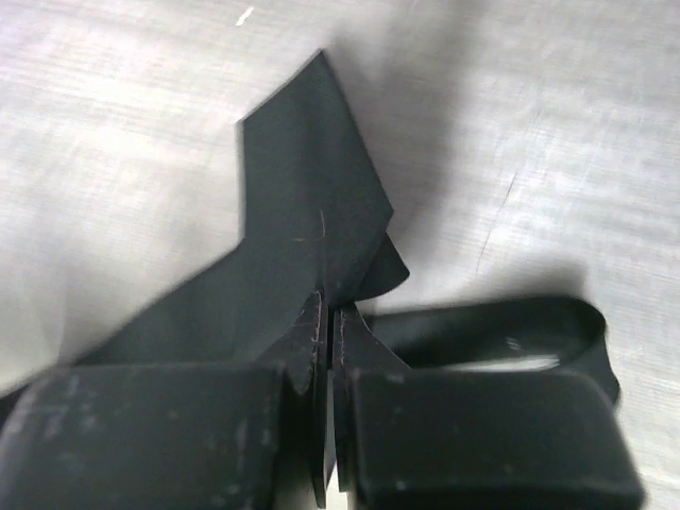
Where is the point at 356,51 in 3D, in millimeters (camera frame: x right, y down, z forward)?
(5, -63, 128)

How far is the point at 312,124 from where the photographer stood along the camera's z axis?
0.455 ft

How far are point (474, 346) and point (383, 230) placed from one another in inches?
2.45

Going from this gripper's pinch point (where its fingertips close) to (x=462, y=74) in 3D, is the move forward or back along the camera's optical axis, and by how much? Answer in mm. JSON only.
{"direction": "back", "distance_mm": 24}

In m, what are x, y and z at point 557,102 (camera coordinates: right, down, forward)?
(0.064, -0.045, 0.123)

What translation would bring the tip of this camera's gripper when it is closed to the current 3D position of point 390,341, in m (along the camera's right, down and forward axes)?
(0.023, 0.019, 0.026)

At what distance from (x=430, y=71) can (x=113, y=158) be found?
0.427 ft

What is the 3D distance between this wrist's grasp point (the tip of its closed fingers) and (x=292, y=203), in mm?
40

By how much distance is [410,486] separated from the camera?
3.0 cm

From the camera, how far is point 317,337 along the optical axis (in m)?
0.100

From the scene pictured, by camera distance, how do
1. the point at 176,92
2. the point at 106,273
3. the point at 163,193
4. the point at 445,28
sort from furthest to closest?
the point at 106,273
the point at 163,193
the point at 176,92
the point at 445,28

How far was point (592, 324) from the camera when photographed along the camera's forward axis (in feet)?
0.498

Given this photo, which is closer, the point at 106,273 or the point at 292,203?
the point at 292,203

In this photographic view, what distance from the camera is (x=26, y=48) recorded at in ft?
0.505

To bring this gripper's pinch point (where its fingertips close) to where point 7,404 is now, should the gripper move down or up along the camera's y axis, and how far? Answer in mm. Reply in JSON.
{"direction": "down", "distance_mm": 66}

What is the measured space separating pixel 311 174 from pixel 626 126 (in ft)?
0.321

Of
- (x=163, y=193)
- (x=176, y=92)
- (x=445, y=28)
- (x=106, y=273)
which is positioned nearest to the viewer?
(x=445, y=28)

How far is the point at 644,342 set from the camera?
0.157 m

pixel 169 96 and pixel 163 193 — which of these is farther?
pixel 163 193

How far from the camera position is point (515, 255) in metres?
0.151

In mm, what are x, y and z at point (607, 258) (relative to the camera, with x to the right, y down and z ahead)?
(92, 1, 143)

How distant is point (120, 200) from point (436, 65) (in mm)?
141

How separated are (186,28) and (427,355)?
150mm

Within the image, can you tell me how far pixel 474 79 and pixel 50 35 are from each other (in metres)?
0.150

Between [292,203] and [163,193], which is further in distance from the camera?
[163,193]

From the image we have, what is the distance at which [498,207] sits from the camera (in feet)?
0.469

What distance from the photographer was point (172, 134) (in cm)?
15.8
